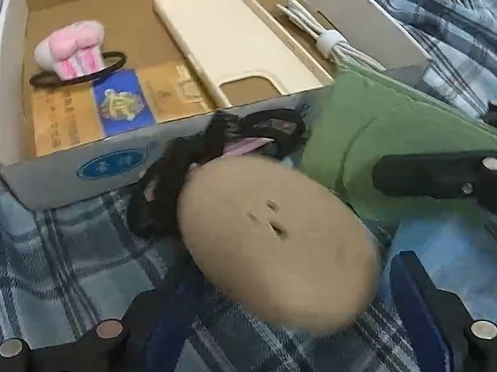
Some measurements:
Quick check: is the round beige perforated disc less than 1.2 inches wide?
No.
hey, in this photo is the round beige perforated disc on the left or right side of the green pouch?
Left.
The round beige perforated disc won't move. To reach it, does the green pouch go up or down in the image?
Down.
